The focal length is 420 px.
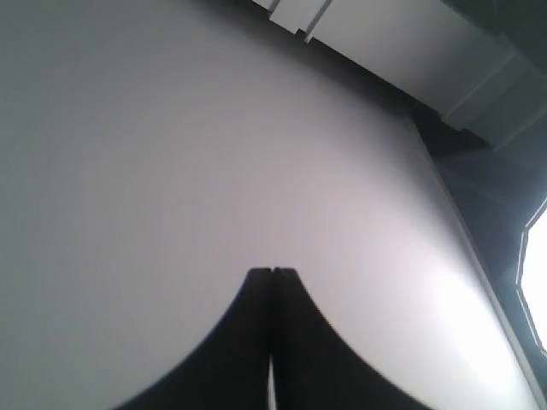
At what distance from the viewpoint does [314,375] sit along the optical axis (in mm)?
67

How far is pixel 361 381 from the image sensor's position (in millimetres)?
66

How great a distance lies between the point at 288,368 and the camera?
71 millimetres

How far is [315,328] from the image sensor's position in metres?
0.084

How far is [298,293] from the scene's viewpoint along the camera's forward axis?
99 mm

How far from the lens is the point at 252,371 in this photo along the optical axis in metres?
0.070

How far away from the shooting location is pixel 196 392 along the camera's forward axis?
6.1cm

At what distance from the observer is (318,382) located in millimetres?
65

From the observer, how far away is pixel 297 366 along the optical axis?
0.071m

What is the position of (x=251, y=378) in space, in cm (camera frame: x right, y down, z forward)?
(-0.3, 3.1, 6.8)

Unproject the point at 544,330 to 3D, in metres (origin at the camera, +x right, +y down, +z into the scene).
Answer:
(0.282, 0.150, 0.438)

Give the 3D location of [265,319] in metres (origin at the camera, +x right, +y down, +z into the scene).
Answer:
(-0.001, 0.028, 0.088)
